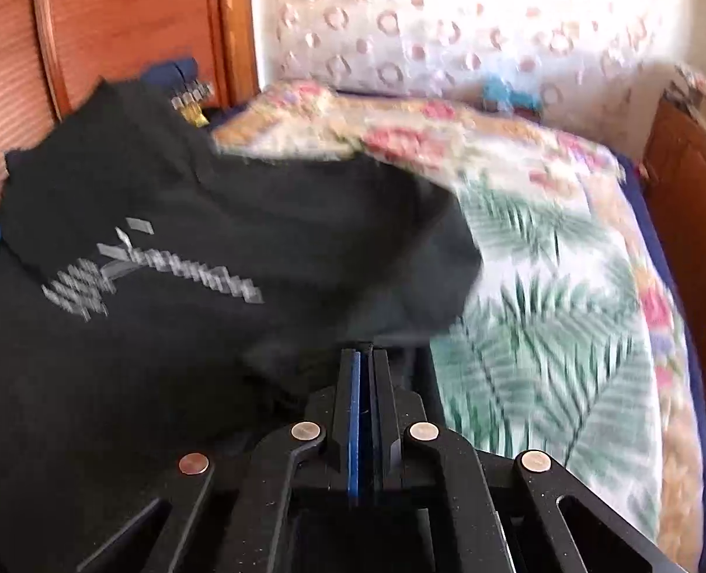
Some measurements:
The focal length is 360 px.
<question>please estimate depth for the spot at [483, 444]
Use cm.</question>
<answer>15.8 centimetres</answer>
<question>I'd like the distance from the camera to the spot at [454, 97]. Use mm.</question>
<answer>1709 millimetres</answer>
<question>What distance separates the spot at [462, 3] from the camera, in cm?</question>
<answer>134.0 centimetres</answer>
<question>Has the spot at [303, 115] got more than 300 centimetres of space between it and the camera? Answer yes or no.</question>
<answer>no</answer>
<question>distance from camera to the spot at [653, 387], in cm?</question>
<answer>16.5 centimetres</answer>
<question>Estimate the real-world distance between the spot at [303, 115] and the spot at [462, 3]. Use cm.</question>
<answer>108.8 centimetres</answer>
